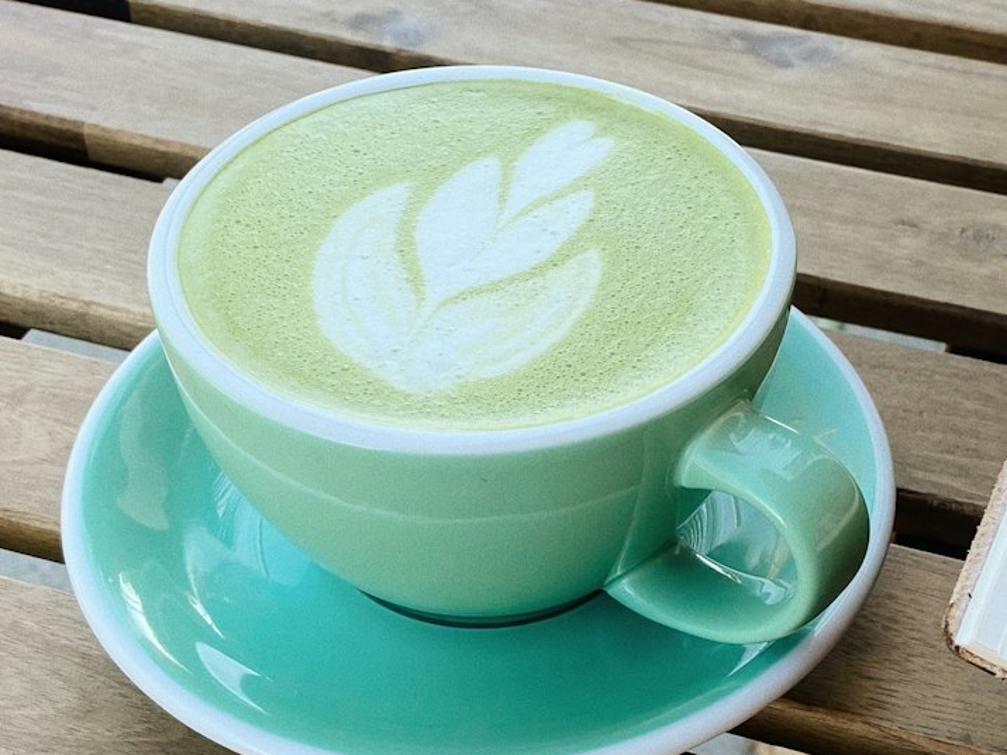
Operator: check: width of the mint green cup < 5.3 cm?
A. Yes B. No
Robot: B. No
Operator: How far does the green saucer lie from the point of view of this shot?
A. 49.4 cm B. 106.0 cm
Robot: A. 49.4 cm
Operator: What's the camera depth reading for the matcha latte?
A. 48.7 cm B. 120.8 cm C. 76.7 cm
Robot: A. 48.7 cm
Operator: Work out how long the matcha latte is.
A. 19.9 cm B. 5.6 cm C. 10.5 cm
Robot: C. 10.5 cm
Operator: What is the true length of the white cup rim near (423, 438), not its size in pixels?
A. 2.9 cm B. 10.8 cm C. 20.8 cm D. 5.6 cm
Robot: B. 10.8 cm
